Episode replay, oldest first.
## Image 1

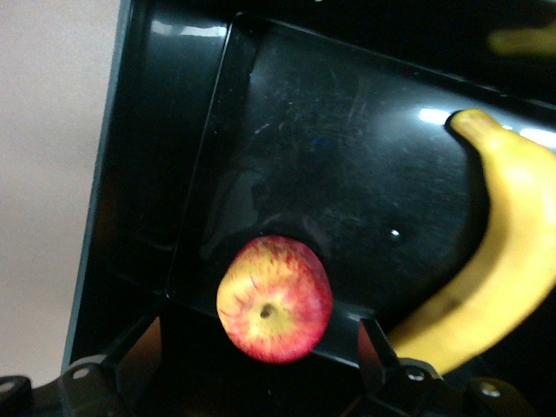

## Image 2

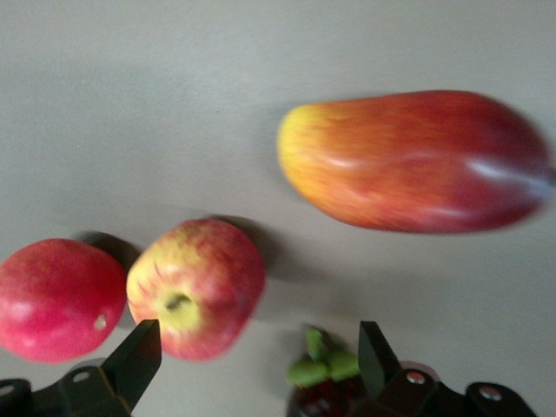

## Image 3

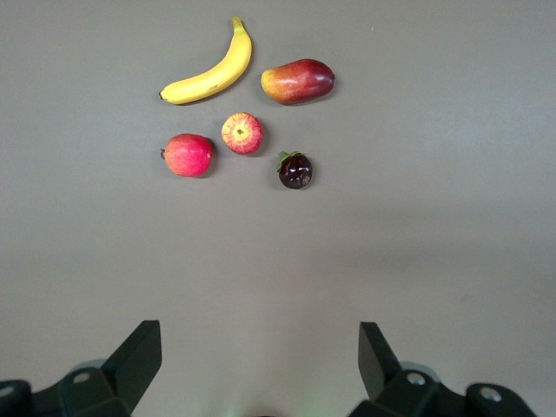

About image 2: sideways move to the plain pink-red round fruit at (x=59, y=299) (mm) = left 114
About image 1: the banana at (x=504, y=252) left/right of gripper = right
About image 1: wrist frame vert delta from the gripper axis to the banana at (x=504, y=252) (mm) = up 36
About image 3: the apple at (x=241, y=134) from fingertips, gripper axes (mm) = left 54; up 156; forward 405
